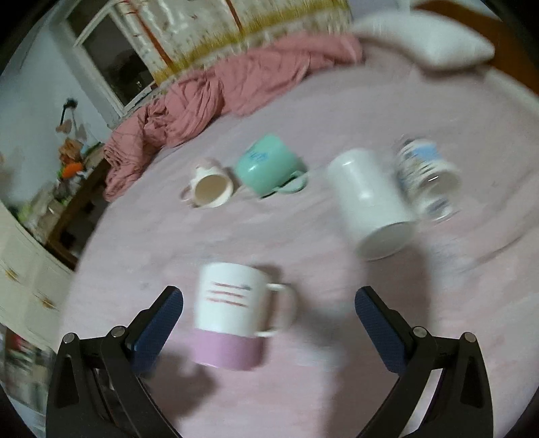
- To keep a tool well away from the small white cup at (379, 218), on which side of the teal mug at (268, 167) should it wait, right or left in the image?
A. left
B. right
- A
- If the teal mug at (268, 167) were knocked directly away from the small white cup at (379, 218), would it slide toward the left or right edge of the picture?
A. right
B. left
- B
